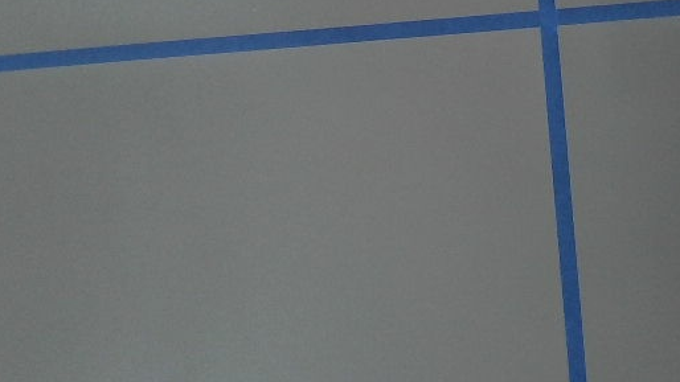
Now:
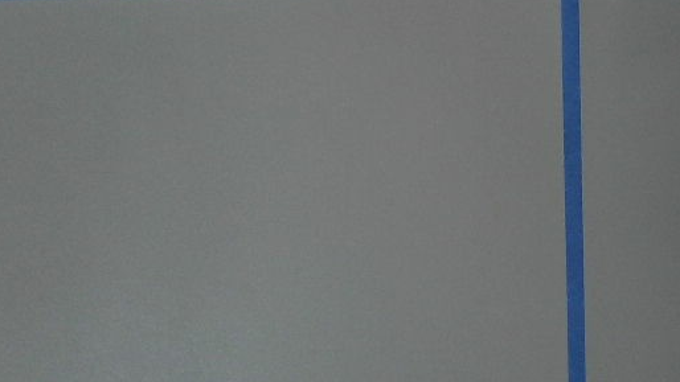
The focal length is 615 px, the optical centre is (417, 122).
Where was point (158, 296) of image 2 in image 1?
[161, 356]
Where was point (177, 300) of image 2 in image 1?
[181, 359]
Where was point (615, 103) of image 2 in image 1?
[601, 142]
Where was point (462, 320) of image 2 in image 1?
[464, 365]
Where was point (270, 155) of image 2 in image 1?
[268, 209]
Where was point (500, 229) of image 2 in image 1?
[497, 271]
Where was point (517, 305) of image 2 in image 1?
[519, 348]
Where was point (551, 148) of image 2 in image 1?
[541, 189]
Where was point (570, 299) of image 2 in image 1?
[571, 338]
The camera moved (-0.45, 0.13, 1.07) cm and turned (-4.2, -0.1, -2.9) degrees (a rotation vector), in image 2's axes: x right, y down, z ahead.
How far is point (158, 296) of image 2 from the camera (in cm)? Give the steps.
Match in image 1: (161, 356)
Lens distortion: small
With the camera's turn undone = (161, 356) rotated by (4.2, 0.1, 2.9) degrees = (158, 293)
Parallax in y = 293 - 296 = -3 px, too small to triangulate
Depth ~ 35.9 cm
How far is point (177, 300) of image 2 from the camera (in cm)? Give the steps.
Match in image 1: (181, 359)
Lens distortion: small
With the camera's turn undone = (181, 359) rotated by (4.2, 0.1, 2.9) degrees = (178, 297)
Parallax in y = 297 - 300 = -3 px, too small to triangulate
Depth ~ 35.9 cm
